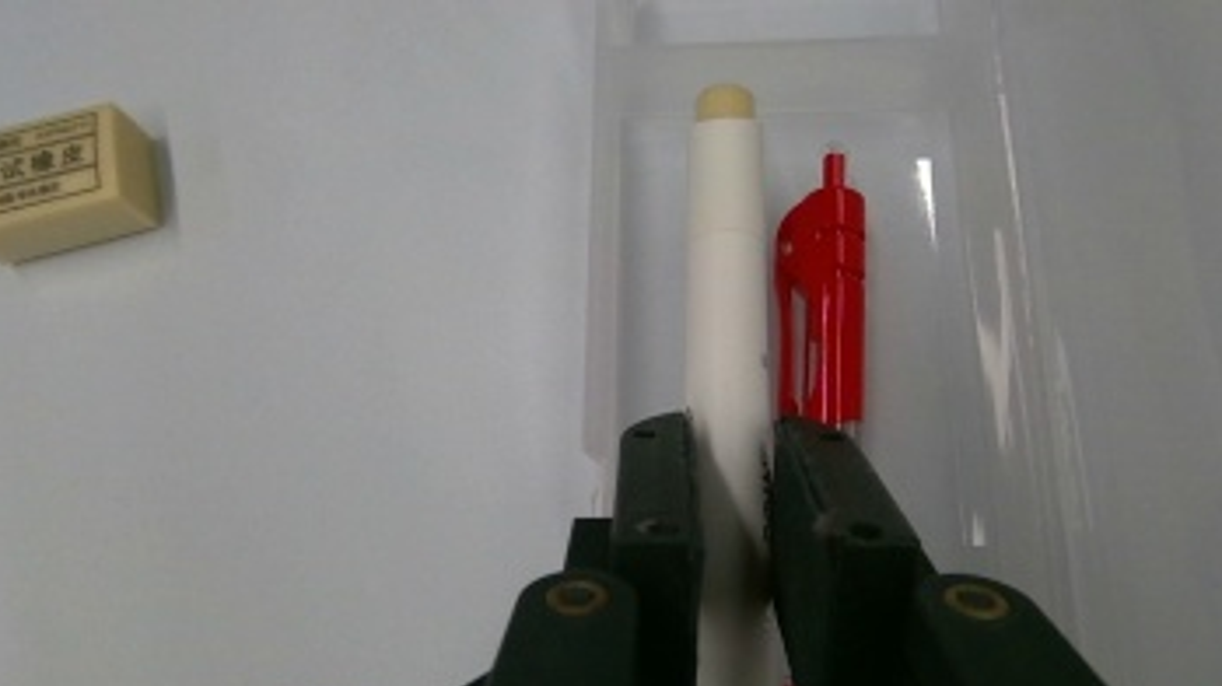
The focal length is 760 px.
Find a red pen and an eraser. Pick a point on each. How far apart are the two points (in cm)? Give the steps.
Red pen: pixel (821, 295), depth ≈ 13.2 cm
Eraser: pixel (54, 180), depth ≈ 14.5 cm
Difference in the image plane ≈ 14.6 cm
Depth difference = 14.5 − 13.2 = 1.3 cm
Straight-line distance = √(difference in the image plane² + depth difference²) = √(14.6² + 1.3²) = 14.7 cm
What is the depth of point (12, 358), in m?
0.15
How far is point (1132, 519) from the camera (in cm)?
13.0
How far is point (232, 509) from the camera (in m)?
0.14
